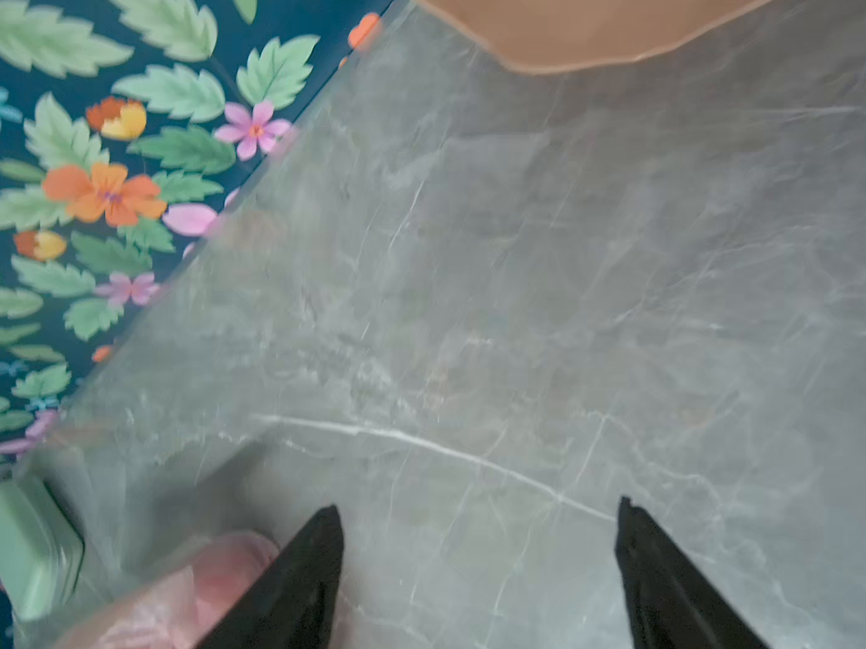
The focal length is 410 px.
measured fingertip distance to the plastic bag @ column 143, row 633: 27.5 centimeters
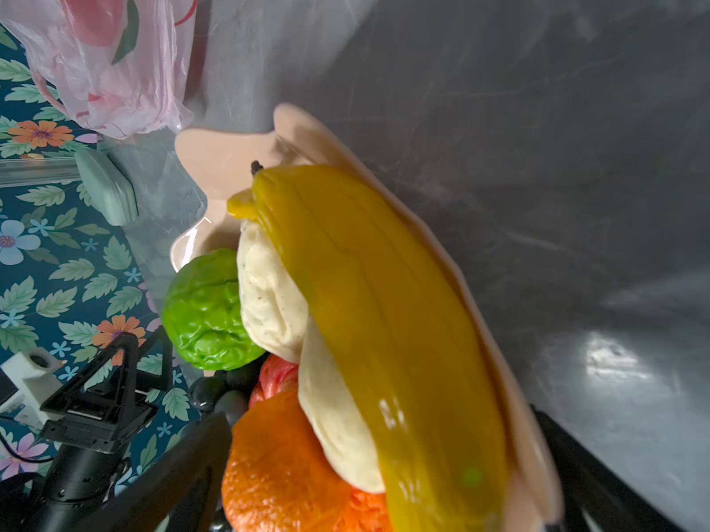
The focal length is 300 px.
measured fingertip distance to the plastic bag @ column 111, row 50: 24.3 centimeters
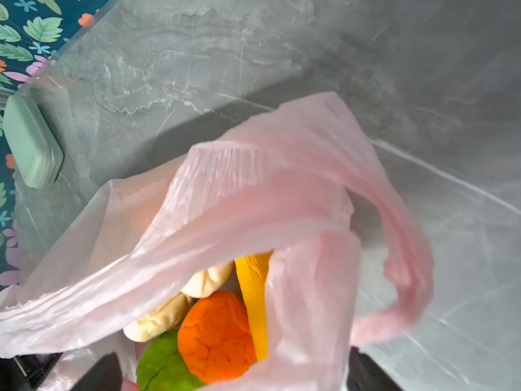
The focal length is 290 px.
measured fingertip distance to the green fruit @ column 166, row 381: 18.4 centimeters
